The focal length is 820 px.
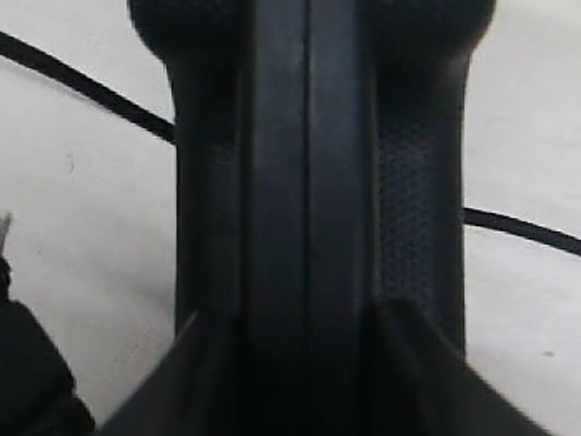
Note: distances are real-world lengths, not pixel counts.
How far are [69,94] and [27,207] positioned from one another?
1.86 inches

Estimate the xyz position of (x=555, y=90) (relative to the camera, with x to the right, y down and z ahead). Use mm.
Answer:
(103, -50, 321)

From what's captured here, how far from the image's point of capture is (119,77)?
31.8cm

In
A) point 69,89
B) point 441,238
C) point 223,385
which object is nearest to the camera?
point 223,385

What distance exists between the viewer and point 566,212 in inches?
12.65

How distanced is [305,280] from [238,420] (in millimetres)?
21

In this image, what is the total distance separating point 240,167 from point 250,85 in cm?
1.1

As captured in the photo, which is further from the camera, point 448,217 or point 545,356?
point 545,356

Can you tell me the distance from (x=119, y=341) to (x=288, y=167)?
0.737 ft

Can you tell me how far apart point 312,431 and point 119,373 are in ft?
0.727

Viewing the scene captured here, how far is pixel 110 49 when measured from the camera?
1.044 ft

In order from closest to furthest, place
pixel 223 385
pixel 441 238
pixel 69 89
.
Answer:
pixel 223 385 → pixel 441 238 → pixel 69 89

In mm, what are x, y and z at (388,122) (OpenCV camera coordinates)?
(16, -16, 134)

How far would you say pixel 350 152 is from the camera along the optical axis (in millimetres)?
113

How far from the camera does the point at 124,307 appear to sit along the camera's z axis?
1.049 ft

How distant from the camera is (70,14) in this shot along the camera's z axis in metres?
0.318

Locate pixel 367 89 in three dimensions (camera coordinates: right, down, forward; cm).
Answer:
(1.1, -1.8, 11.4)

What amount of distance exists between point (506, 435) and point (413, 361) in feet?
0.060

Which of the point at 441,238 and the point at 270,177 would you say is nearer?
the point at 270,177

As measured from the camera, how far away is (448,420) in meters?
0.084

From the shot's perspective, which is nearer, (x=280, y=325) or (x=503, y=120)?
(x=280, y=325)

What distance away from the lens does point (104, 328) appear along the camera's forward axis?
32.0cm

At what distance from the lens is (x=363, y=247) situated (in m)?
0.113
